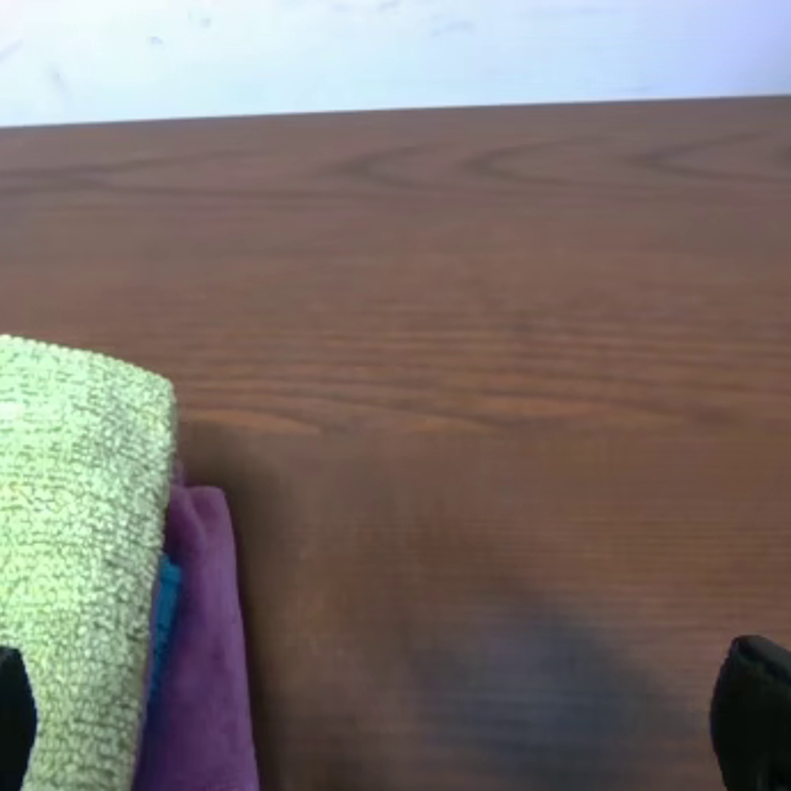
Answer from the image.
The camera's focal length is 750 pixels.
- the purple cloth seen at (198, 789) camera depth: 8 inches
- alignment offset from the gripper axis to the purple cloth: left 2 inches, then down 4 inches
